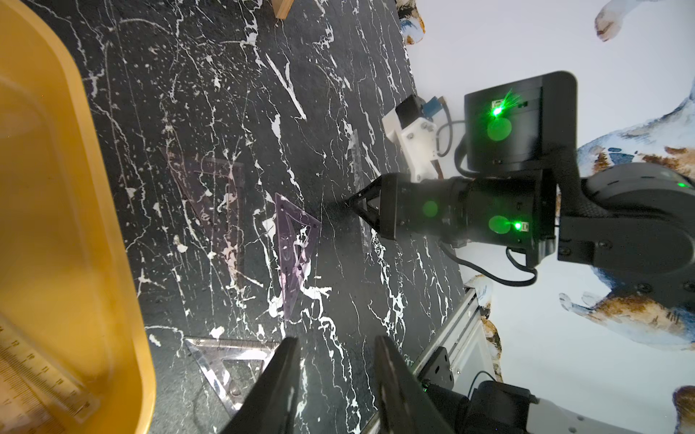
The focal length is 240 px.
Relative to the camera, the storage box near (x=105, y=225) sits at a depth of 12.3 centimeters.
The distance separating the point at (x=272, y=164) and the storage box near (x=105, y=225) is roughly 16.0 centimeters.
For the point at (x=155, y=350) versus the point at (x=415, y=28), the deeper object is the point at (x=415, y=28).
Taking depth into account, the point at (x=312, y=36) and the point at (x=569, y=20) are 41.9 centimeters apart.
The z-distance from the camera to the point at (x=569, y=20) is 39.2 centimeters.
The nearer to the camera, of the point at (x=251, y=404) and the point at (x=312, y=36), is the point at (x=251, y=404).
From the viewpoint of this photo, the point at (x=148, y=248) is 18.5 centimeters away.
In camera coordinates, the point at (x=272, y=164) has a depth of 26.6 centimeters.
